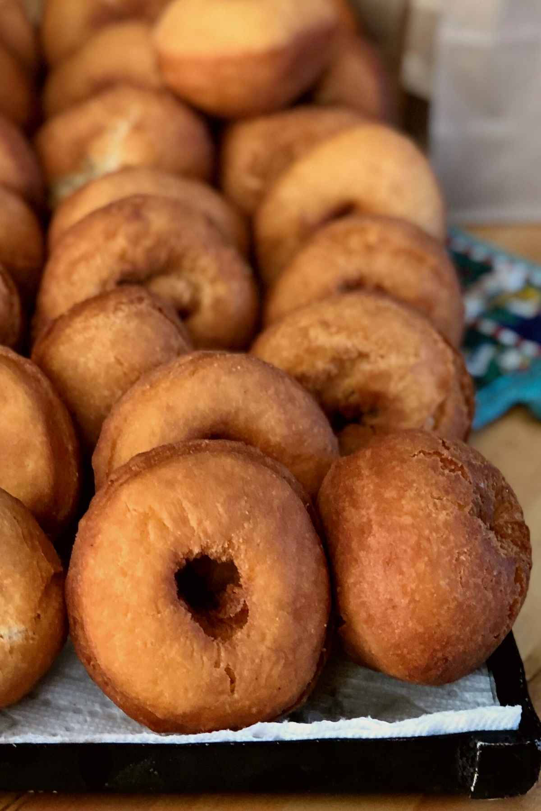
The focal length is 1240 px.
(1) How far away from the viewer does the doughnut hole located at (213, 595) sit? Round it.
Solution: It's about 39 cm away.
(2) Which is the closer of the two, the spot at pixel (109, 444) or the spot at pixel (86, 271)?
Solution: Closer: the spot at pixel (109, 444)
(3) From where this photo was taken, how far away is the doughnut located at (198, 591)? Round it.
Solution: The doughnut located at (198, 591) sits about 40 cm away.
